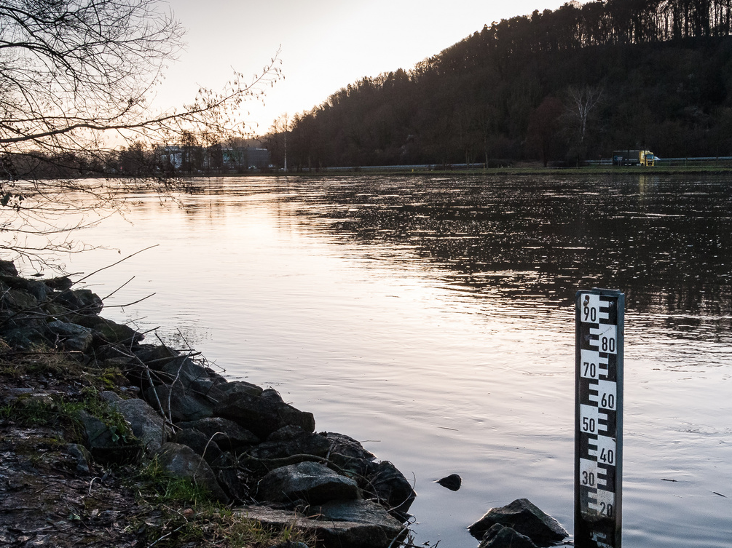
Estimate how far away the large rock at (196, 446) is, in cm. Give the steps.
Edge pixels: (177, 432), (218, 457)
Physical size ≈ 38.1 cm
Size in the image = √((218 - 177)² + (457 - 432)²) = 48 px
Focal length ≈ 750 px
Distance from the camera = focal length × physical size / size in the image = 750 × 38.1 / 48 = 595.3 cm
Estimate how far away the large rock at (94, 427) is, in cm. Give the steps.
Edge pixels: (83, 409), (96, 448)
Physical size ≈ 28.8 cm
Size in the image = √((96 - 83)² + (448 - 409)²) = 41 px
Distance from the camera = focal length × physical size / size in the image = 750 × 28.8 / 41 = 526.8 cm
